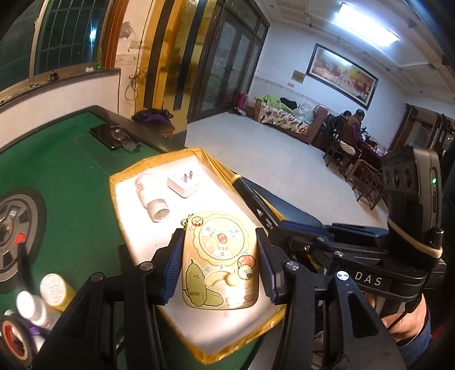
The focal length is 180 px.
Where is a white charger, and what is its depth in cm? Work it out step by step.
Location: (184, 183)
Endpoints: (173, 173), (196, 190)
Size in the image = sqrt((196 - 173)^2 + (190 - 173)^2) = 29 px
True size ≈ 4.8 cm
Distance = focal length * true size / size in the image = 180 * 4.8 / 29 = 29.8 cm
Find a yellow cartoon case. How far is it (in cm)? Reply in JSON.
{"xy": [220, 269], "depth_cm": 8.9}
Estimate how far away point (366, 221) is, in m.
1.842
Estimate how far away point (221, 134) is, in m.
2.549
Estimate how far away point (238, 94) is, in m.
3.710
